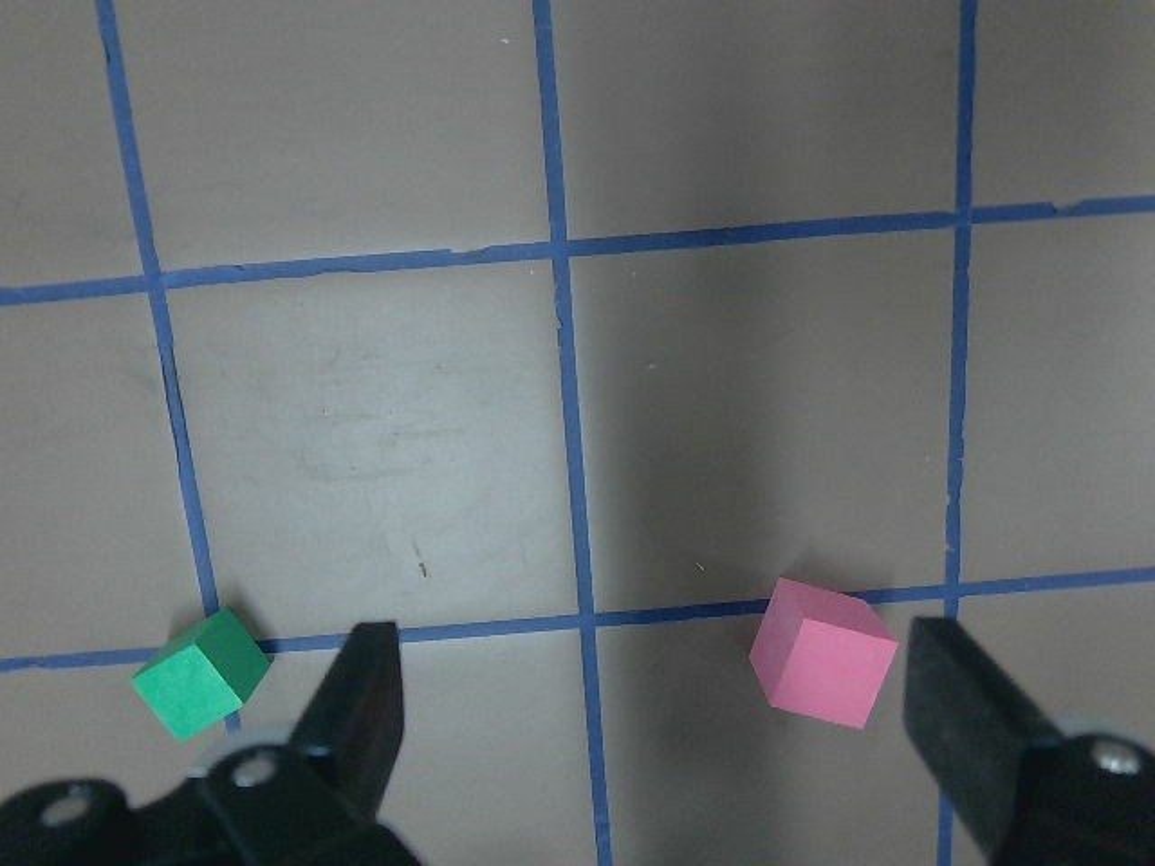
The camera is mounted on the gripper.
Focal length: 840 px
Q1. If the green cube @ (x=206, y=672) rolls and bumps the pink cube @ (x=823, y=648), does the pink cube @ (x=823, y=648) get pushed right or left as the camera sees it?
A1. Right

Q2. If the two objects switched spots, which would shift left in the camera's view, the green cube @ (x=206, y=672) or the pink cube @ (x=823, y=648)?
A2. The pink cube

